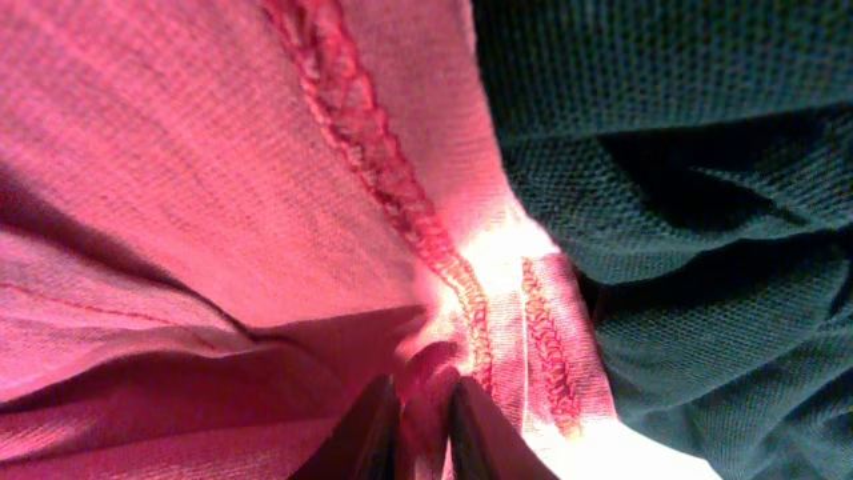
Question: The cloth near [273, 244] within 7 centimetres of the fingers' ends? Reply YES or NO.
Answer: YES

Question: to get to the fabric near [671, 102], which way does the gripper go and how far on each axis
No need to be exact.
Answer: right: 2 centimetres / up: 7 centimetres / back: 3 centimetres

